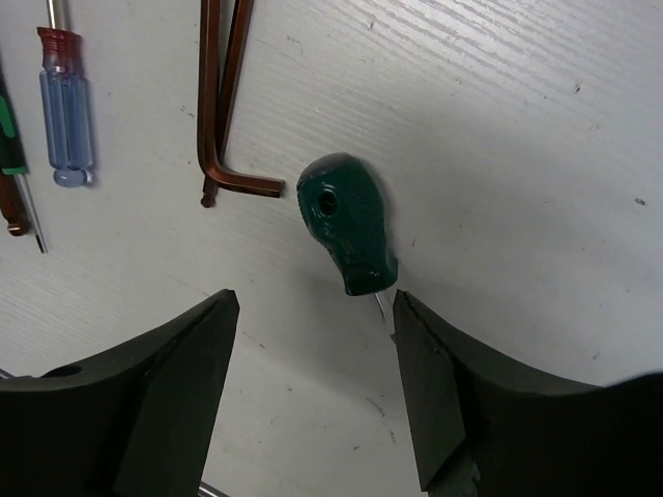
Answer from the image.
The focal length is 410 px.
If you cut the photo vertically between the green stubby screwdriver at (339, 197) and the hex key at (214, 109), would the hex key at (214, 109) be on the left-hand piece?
yes

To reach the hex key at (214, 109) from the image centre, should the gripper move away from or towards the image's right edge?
away from

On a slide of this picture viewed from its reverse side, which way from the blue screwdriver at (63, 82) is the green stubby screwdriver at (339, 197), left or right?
left

